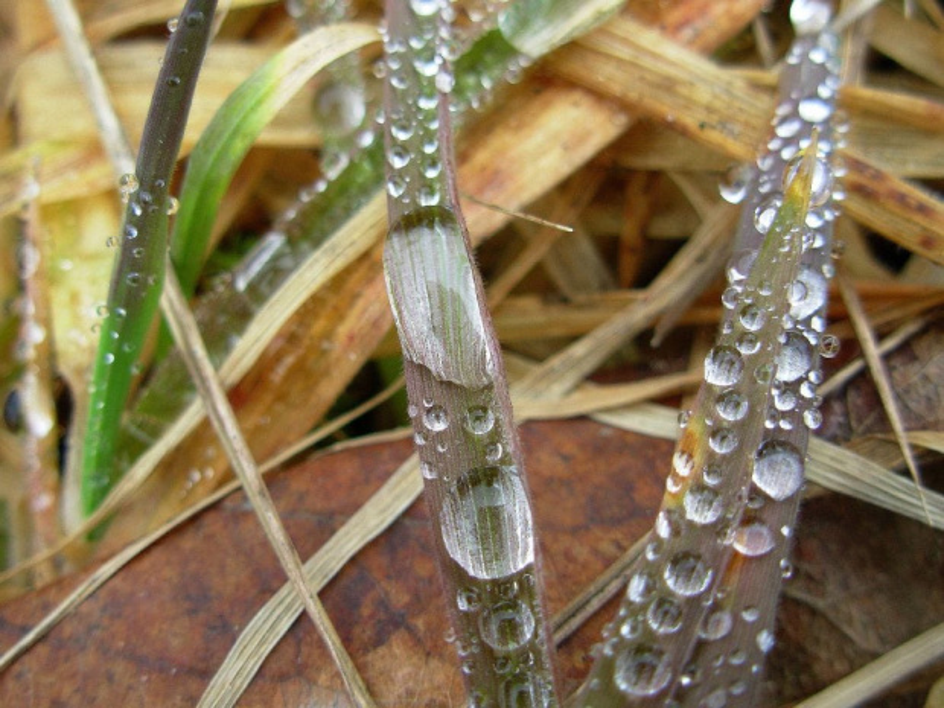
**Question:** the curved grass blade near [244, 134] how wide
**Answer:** 0.1 in

